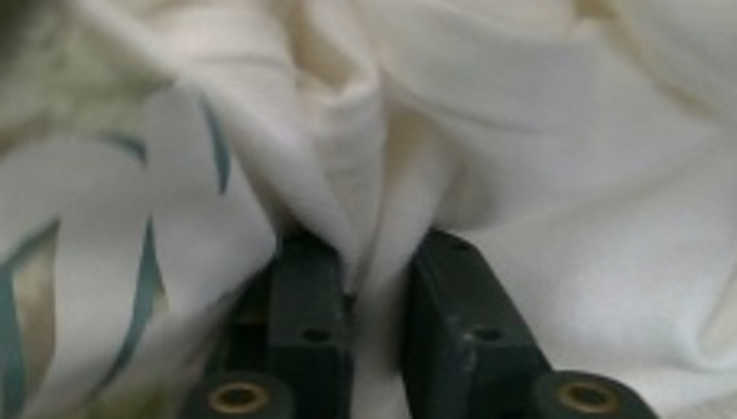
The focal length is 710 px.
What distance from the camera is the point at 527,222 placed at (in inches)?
4.39

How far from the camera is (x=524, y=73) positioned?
0.097 meters

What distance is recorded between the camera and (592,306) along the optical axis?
0.113m

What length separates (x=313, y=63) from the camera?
9.3 centimetres

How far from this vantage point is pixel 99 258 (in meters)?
0.078

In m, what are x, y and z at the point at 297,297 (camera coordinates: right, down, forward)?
(-0.008, 0.010, 0.081)

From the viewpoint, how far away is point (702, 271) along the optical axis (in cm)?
12.1

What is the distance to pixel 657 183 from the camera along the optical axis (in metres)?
0.120

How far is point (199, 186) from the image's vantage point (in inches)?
3.23

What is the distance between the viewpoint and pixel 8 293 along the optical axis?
0.073 m

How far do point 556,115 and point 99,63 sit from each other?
0.201 ft

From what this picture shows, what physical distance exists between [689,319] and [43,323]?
97mm

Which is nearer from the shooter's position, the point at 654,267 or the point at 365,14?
the point at 365,14

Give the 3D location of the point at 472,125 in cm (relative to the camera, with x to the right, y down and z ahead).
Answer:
(1.4, -1.1, 9.7)

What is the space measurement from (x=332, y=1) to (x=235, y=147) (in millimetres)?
24

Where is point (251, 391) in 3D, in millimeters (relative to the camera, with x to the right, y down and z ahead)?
(-11, 18, 67)

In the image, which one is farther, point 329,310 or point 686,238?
point 686,238

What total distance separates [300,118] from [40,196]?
32 mm

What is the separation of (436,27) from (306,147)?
0.077 ft

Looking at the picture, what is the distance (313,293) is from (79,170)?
0.099ft
